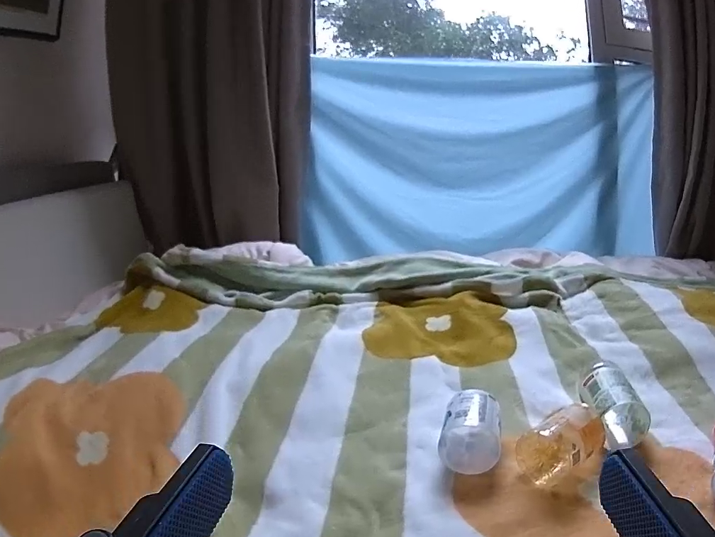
What would you say the width of the white bottle at [471, 428] is? Measure in cm. Reply in plain English.
Maybe 5.7 centimeters.
